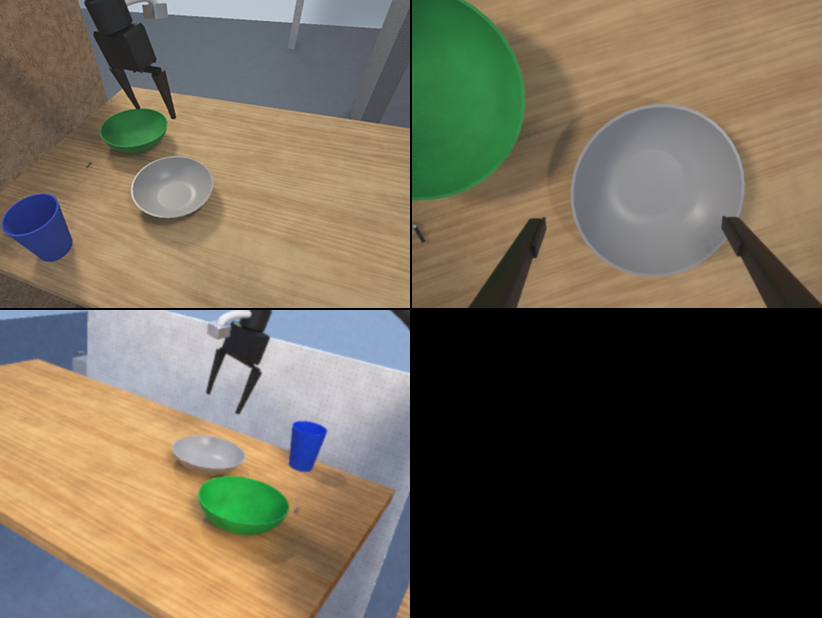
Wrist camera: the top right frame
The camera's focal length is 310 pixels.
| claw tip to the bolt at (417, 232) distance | 11 inches |
